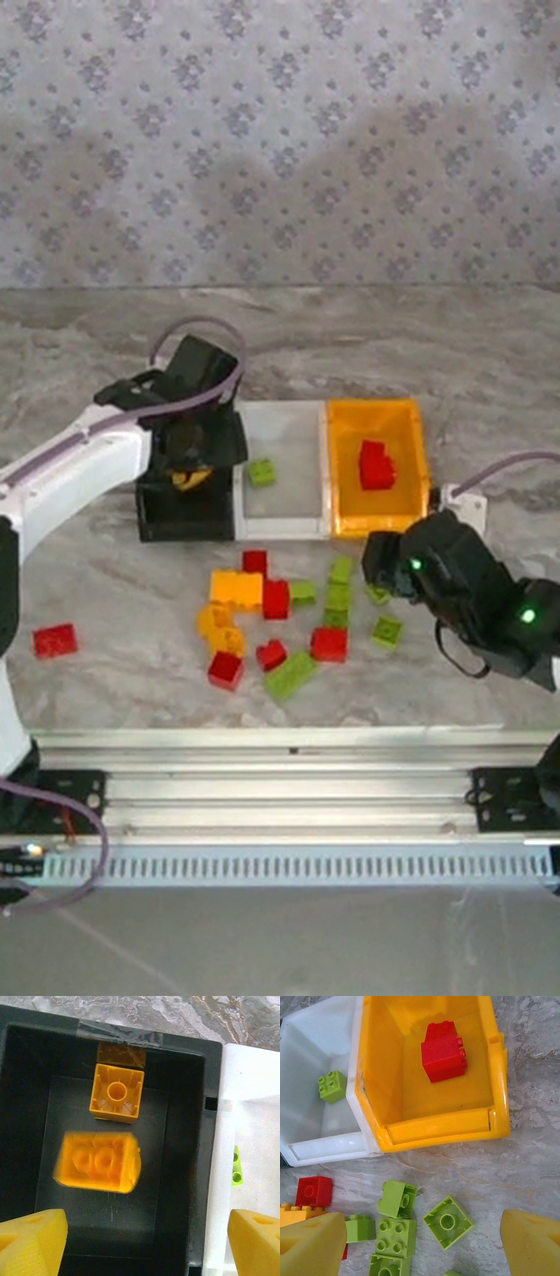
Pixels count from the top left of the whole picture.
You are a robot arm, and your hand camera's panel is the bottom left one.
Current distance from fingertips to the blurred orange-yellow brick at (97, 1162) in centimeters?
7.2cm.
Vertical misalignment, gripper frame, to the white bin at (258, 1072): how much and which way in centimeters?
4.9cm up.
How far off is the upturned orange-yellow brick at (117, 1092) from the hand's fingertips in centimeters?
9.3cm.
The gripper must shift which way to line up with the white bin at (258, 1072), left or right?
Right.
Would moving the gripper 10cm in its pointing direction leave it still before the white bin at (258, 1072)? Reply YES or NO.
NO.
